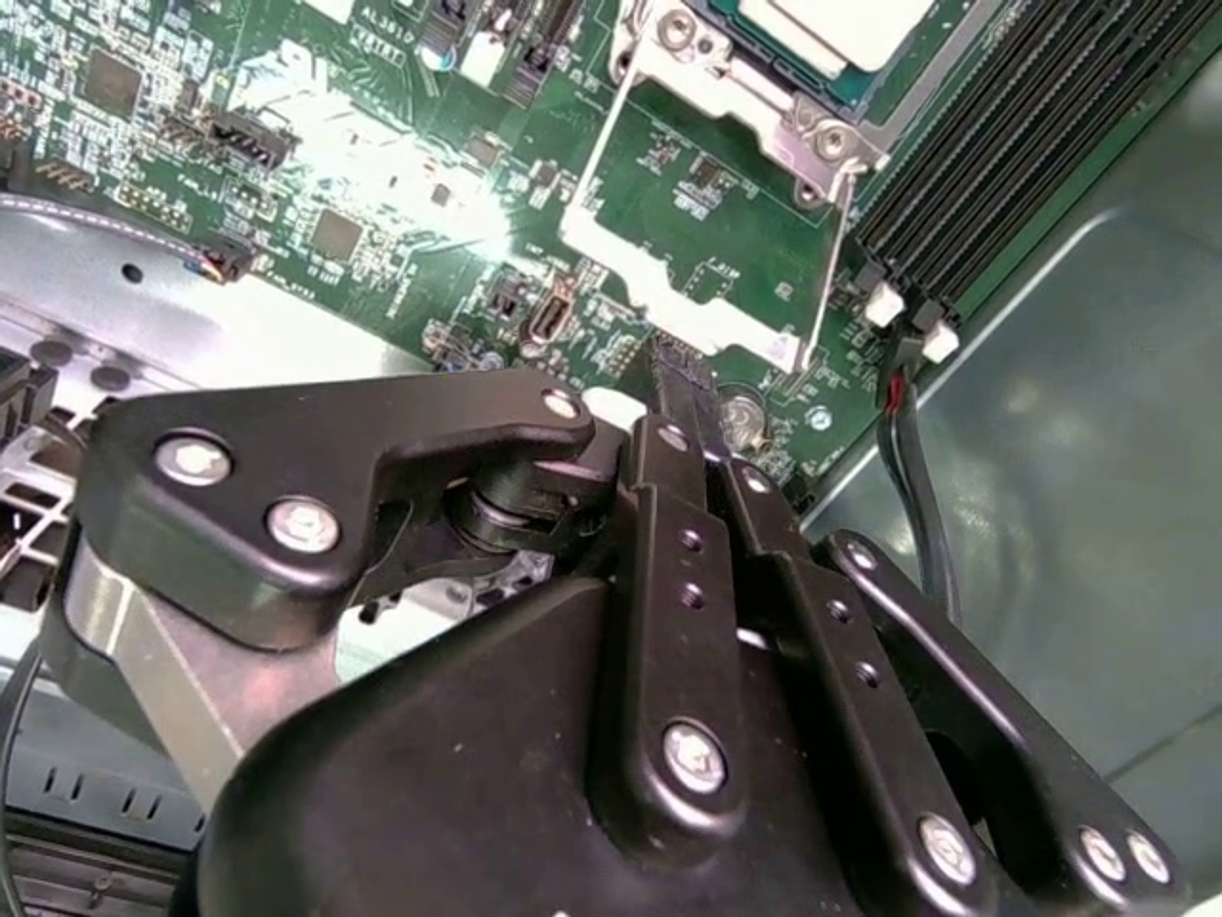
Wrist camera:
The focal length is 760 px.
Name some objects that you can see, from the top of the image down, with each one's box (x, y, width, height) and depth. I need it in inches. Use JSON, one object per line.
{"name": "green motherboard", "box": [0, 0, 1041, 478], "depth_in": 7.6}
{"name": "black memory slot", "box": [886, 0, 246, 266], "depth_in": 6.9}
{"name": "black memory slot", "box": [506, 0, 76, 107], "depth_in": 6.6}
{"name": "black memory slot", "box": [907, 2, 254, 265], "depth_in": 7.0}
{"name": "black cable", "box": [0, 193, 200, 69], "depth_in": 7.8}
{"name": "black cable", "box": [876, 373, 86, 254], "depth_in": 7.3}
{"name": "black cable", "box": [34, 415, 54, 40], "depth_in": 8.1}

